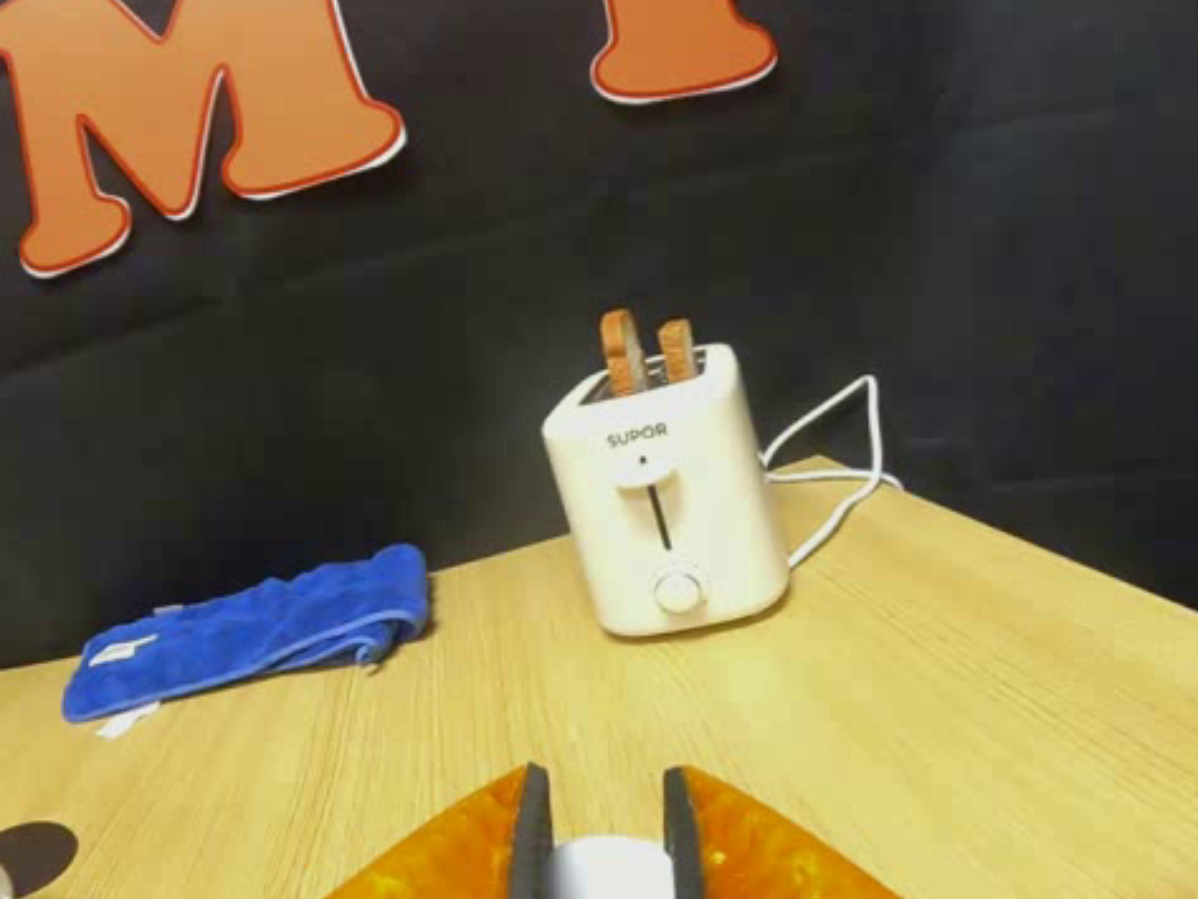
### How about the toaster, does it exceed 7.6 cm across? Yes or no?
yes

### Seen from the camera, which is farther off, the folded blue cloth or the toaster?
the folded blue cloth

